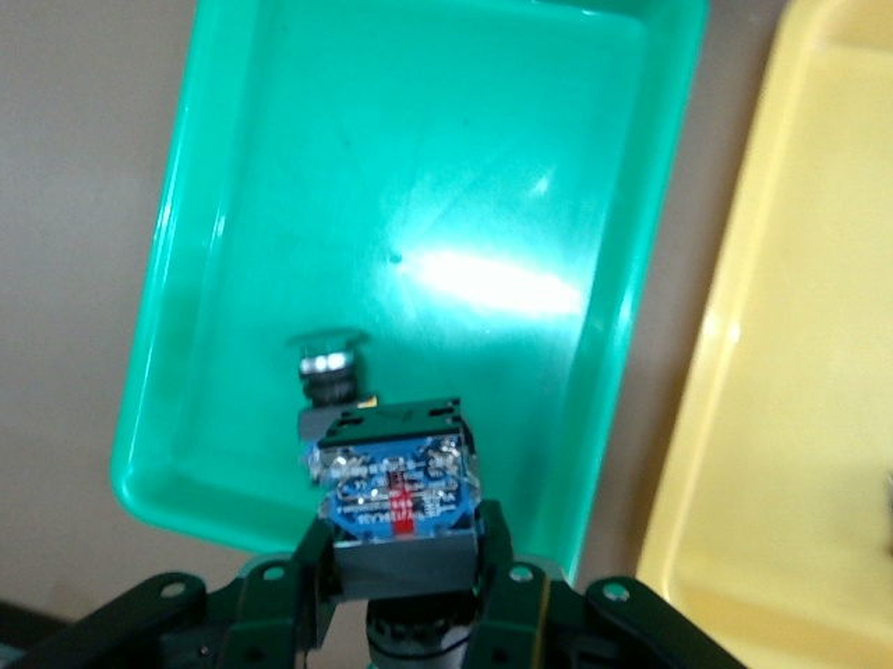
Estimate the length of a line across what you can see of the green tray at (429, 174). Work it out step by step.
Physical size: about 24.7 cm
Opposite edges: (159, 215), (636, 305)
Apparent size = sqrt((636 - 159)^2 + (305 - 215)^2) = 485 px
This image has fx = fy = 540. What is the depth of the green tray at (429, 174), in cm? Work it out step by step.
Distance = focal length * physical size / apparent size = 540 * 24.7 / 485 = 27.5 cm
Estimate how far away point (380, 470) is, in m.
0.129
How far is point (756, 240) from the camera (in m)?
0.247
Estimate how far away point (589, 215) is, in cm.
28.2
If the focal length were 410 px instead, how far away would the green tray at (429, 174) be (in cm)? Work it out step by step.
Distance = focal length * physical size / apparent size = 410 * 24.7 / 485 = 20.9 cm
